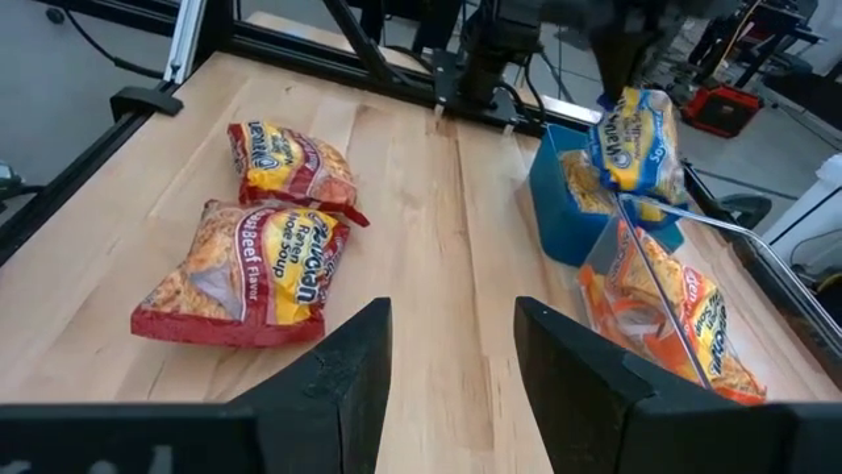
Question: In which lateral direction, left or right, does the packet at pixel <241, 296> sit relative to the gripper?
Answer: That's left.

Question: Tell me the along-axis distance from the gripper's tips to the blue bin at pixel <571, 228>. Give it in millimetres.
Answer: 297 mm or so.

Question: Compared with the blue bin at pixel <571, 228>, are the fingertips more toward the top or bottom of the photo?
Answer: The fingertips are nearer the bottom of the photo than the blue bin at pixel <571, 228>.

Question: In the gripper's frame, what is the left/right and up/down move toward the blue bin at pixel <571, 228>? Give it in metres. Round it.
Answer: The gripper should go 0.14 m right and 0.08 m down.

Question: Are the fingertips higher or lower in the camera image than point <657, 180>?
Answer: In the camera image, the fingertips appear lower than point <657, 180>.

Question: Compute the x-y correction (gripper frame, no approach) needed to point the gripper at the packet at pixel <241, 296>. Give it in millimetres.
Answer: To center the packet at pixel <241, 296> on the tool axis, the gripper moves 122 mm left and 71 mm down.

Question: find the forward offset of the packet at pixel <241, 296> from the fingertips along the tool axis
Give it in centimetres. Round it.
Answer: 14 cm.

